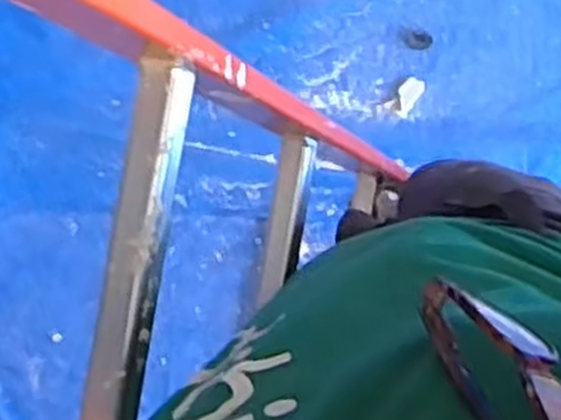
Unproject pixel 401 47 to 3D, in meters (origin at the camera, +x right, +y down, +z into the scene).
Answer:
(0.318, -0.425, 2.357)

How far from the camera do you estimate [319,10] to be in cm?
238.1

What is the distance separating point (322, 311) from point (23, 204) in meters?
2.05

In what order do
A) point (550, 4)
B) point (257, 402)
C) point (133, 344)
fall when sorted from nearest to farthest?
point (257, 402) → point (133, 344) → point (550, 4)

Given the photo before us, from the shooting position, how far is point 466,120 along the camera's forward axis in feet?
7.60

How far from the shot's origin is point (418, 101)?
2320 mm

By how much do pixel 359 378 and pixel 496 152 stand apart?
6.689ft

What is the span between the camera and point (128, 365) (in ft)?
1.93

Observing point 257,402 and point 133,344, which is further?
point 133,344

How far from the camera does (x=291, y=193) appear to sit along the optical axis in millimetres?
843

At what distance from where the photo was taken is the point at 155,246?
0.59m

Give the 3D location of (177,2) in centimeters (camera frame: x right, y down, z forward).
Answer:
(-25.5, -53.0, 238.3)

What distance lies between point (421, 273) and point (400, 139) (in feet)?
6.15

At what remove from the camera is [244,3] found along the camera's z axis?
2385 mm

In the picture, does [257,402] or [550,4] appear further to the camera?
[550,4]

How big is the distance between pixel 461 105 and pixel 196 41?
5.987ft

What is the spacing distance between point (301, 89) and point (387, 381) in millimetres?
2051

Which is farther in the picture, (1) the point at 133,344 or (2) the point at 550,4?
(2) the point at 550,4

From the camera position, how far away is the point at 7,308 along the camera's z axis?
2.40 meters

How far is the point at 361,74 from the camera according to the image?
2342mm

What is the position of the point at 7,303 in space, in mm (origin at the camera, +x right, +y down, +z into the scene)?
(-678, 237, 2395)

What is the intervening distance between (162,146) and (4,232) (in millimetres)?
1895

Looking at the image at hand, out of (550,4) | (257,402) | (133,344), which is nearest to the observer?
(257,402)
